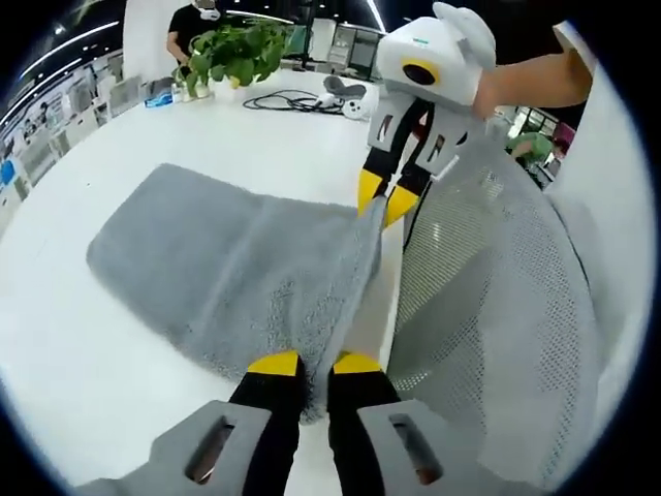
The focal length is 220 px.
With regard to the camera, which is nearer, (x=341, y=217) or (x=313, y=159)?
(x=341, y=217)

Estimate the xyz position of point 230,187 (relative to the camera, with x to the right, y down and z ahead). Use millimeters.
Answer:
(-123, -85, 263)

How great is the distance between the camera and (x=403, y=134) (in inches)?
6.71

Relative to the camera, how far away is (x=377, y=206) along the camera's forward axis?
17.5cm

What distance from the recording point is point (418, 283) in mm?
218

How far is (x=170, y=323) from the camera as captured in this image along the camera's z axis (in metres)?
0.149

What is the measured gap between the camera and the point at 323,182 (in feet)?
1.033

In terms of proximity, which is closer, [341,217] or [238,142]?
[341,217]

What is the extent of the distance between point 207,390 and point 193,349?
36mm

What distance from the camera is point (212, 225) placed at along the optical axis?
0.715 feet

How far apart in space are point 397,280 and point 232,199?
8.48 inches

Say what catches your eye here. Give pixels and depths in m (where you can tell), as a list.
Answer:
- white table (62,382)
- leafy green potted plant (240,50)
- black cable (294,100)
- soft grey fluffy towel (217,270): 0.190 m
- big white round bench (124,124)

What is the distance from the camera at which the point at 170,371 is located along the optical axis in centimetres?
13.1

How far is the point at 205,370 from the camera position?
5.55 inches

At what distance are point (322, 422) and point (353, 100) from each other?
2.259 ft

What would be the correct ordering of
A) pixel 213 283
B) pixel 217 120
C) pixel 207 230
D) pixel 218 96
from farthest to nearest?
1. pixel 218 96
2. pixel 217 120
3. pixel 207 230
4. pixel 213 283

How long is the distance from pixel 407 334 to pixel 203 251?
0.707 feet

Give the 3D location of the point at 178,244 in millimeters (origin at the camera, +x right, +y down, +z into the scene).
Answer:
(-151, -8, 191)
